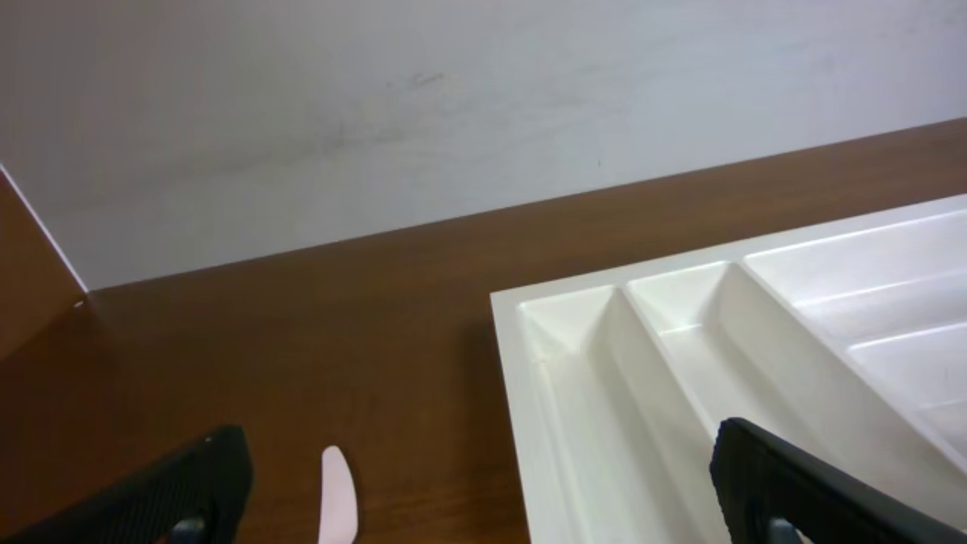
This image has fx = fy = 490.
Q: Would you say the end effector should go up or down, in its camera view, to point directly at the pale plastic knife?
A: down
Q: Given the gripper's current pointing direction, how far ahead of the fingertips is the tray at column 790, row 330 (inches)? Round it. Just the number.
A: 7
Q: how far till the fingertips are even with the pale plastic knife
In inches, please. Round it. Just the number.
A: 5
Q: The gripper needs to line up with the pale plastic knife; what side-to-side move does that take (inches)? Round it.
A: left: 3
Q: Does the tray lie on the left-hand or right-hand side of the gripper?
A: right
